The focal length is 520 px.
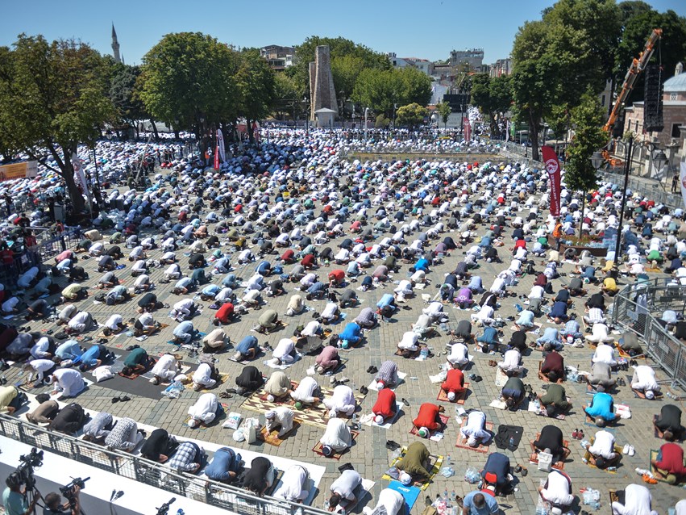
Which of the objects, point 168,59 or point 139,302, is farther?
point 168,59

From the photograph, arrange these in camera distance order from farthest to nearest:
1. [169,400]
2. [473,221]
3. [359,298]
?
[473,221]
[359,298]
[169,400]

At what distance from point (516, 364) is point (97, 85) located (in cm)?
3005

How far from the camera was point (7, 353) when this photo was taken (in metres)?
15.9

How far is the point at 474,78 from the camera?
69.4m

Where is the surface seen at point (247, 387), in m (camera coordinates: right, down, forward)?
(-2.54, 3.45, 13.70)

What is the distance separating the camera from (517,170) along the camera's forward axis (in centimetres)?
4382

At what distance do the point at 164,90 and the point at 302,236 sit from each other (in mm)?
25735

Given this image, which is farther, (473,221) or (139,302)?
(473,221)

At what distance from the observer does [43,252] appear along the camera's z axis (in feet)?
82.3

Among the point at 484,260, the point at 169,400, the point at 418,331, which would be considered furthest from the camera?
the point at 484,260

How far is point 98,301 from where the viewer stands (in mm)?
20294

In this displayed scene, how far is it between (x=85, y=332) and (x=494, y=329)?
44.7ft

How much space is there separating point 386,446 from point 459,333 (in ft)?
18.6

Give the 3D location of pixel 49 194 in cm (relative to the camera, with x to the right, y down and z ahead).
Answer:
(-2177, -469, 3793)

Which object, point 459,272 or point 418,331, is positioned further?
point 459,272

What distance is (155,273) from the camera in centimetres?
2337

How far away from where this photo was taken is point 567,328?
16.3 metres

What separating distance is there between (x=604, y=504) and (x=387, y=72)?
77377mm

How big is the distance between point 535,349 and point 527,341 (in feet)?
2.01

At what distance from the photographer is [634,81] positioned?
4709 cm

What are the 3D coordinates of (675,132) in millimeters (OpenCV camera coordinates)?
(28718, -10746, 44937)

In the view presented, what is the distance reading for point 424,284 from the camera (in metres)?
21.1
